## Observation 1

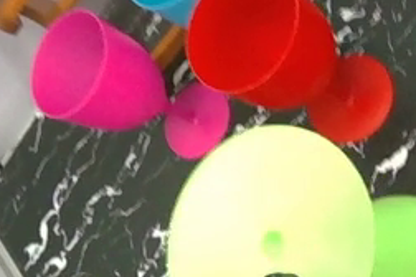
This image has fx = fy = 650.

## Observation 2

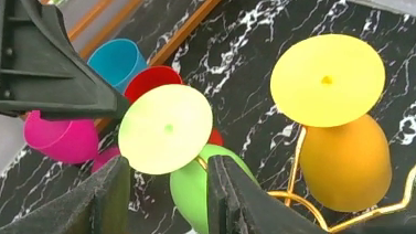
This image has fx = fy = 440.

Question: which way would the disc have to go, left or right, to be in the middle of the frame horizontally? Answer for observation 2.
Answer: left

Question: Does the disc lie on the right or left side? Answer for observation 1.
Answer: right

